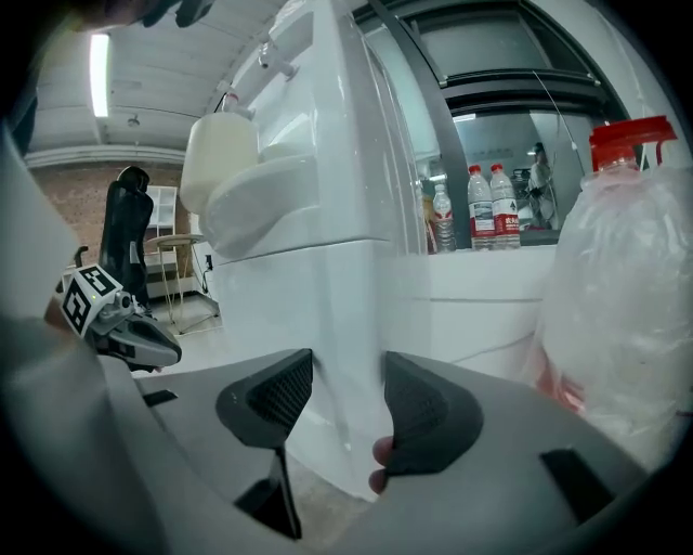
In the real scene, the surface at <257, 197> and the dispenser @ <326, 119> are separated by eight centimetres, point to point.
In terms of distance to the camera, between the surface at <361, 318> and the surface at <248, 374> the larger belongs to the surface at <361, 318>.
The range from the camera to the surface at <355, 397> is eleven centimetres.
